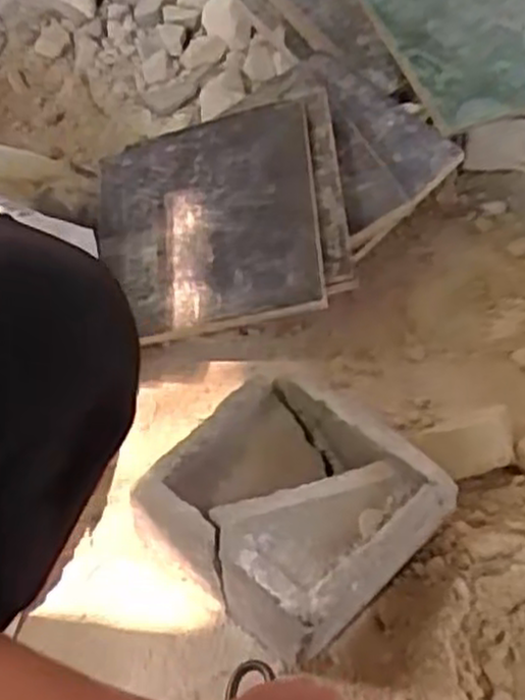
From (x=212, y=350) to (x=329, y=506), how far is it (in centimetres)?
28.6

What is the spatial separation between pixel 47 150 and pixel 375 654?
76.7 cm

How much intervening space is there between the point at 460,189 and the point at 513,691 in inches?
25.67

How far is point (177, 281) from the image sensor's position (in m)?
0.866

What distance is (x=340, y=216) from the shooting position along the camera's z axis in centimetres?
87.6

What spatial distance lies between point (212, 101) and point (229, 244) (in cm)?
32.9

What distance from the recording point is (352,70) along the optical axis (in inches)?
40.35

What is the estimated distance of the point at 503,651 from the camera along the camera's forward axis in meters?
0.656

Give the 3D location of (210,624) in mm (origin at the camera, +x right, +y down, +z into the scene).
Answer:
(-45, 241, 674)

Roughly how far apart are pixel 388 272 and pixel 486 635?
45.8cm

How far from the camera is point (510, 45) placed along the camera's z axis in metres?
1.011

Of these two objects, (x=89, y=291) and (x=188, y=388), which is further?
(x=188, y=388)

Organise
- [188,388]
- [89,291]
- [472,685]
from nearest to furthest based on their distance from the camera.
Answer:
[89,291] → [472,685] → [188,388]

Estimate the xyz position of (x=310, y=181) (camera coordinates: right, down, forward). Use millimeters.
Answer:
(50, -178, 886)

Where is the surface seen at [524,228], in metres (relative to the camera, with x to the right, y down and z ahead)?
(0.316, -0.143, 1.010)

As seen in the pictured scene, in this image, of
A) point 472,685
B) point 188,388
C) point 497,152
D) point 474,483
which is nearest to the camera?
point 472,685

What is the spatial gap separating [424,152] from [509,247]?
0.161 meters

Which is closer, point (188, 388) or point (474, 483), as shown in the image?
point (474, 483)

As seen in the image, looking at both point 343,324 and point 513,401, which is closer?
point 513,401

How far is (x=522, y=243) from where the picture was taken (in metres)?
1.000

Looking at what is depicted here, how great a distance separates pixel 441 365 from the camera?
88.3cm

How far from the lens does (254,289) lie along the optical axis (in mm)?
831

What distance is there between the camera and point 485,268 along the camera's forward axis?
3.232 feet
